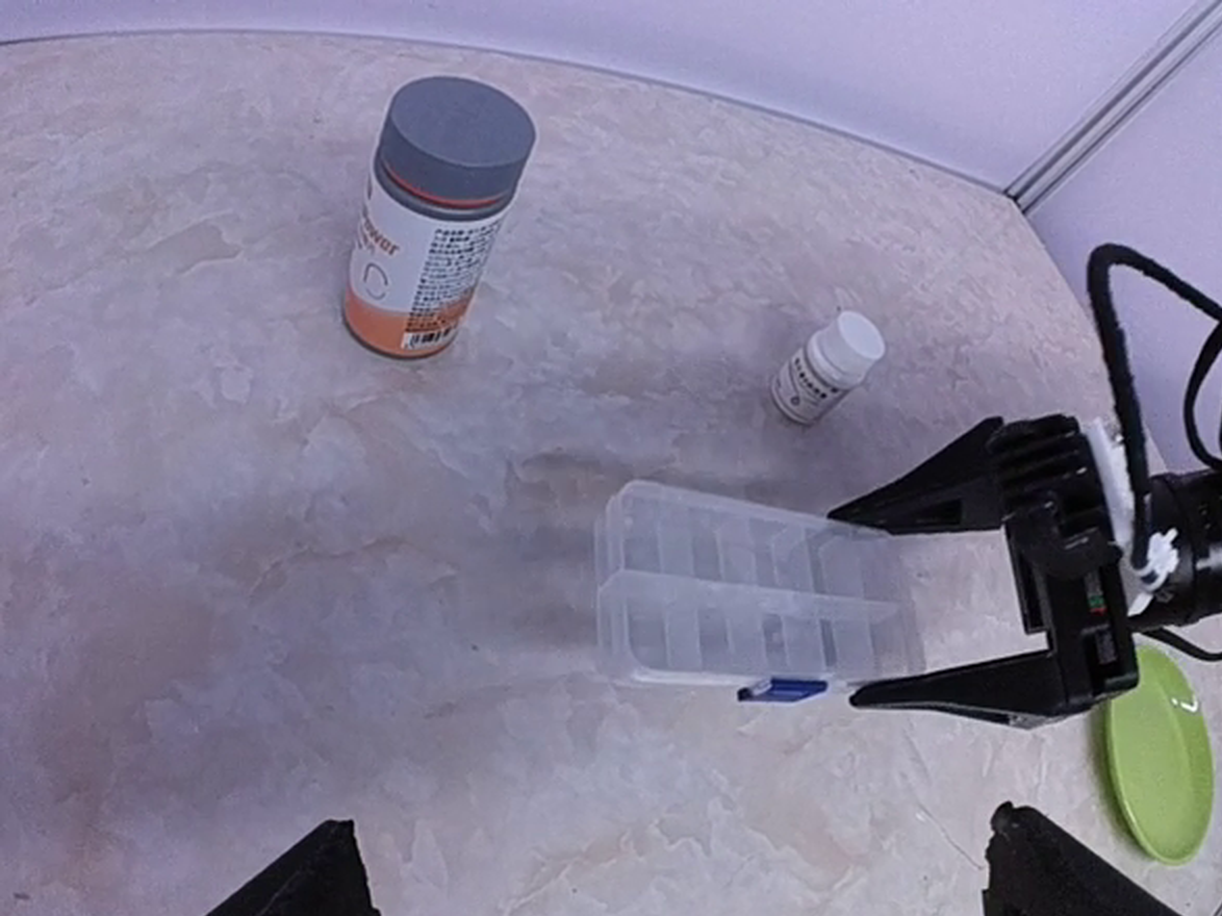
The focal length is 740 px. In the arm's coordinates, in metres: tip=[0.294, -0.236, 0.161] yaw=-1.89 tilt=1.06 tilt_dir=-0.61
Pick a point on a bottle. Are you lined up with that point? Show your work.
Bottle: at (839, 354)
Where the gripper would land if it went straight down: (463, 873)
Offset right in the picture ≈ 0.142 m
Offset up in the picture ≈ 0.226 m
Picture right, in the arm's axes = (cos(yaw), sin(yaw)) = (cos(-1.89), sin(-1.89)) = (-0.314, -0.949)
Picture up, in the arm's axes = (-sin(yaw), cos(yaw)) = (0.949, -0.314)
Move = offset right × picture right + offset up × picture up = 0.142 × (-0.314, -0.949) + 0.226 × (0.949, -0.314) = (0.170, -0.206) m
New position = tip + move = (0.294, -0.236) + (0.170, -0.206) = (0.464, -0.442) m
Distance to move = √(0.170² + (-0.206)²) = 0.267 m
Lined up (within 0.02 m)? 0.267 ≥ 0.02, so no
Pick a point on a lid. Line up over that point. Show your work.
Lid: at (454, 140)
Where the gripper would land if it went straight down: (463, 873)
Offset right in the picture ≈ -0.053 m
Offset up in the picture ≈ 0.201 m
Picture right, in the arm's axes = (cos(yaw), sin(yaw)) = (cos(-1.89), sin(-1.89)) = (-0.314, -0.949)
Picture up, in the arm's axes = (-sin(yaw), cos(yaw)) = (0.949, -0.314)
Move = offset right × picture right + offset up × picture up = -0.053 × (-0.314, -0.949) + 0.201 × (0.949, -0.314) = (0.207, -0.013) m
New position = tip + move = (0.294, -0.236) + (0.207, -0.013) = (0.501, -0.249) m
Distance to move = √(0.207² + (-0.013)²) = 0.207 m
Lined up to begin with (within 0.02 m)? 0.207 ≥ 0.02, so no
